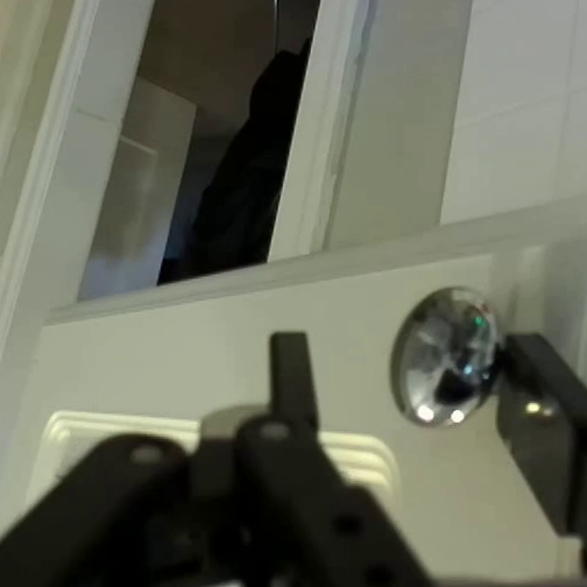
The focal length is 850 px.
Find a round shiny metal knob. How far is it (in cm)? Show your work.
Location: (444, 358)
Opposite edges: (447, 289), (447, 425)
Size in pixels = 425 − 289 = 136 px
Actual size ≈ 3.1 cm
Depth = focal length × actual size ÷ size in pixels = 850 × 3.1 ÷ 136 = 19.4 cm
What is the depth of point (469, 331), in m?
0.18
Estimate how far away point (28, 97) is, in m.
2.02
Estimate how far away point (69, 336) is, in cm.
43.4
